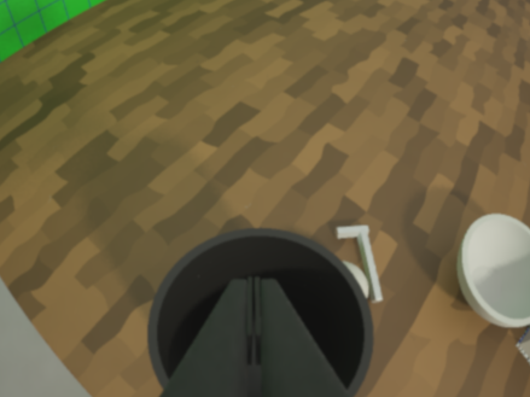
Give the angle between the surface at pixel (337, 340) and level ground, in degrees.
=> 87
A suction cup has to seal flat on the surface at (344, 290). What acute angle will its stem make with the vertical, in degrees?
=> 89
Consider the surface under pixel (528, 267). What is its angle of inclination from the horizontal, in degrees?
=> 58
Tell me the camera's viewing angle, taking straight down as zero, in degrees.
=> 33
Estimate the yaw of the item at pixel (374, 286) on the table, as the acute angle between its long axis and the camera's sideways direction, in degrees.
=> 85
